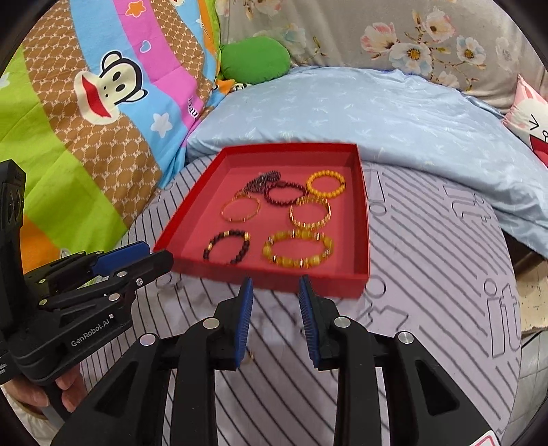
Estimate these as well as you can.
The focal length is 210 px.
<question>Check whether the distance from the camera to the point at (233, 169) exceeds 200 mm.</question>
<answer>Yes</answer>
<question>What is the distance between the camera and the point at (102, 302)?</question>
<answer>Roughly 74 mm</answer>
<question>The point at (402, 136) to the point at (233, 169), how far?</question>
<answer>Roughly 345 mm</answer>
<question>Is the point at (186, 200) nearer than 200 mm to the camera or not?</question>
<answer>No</answer>
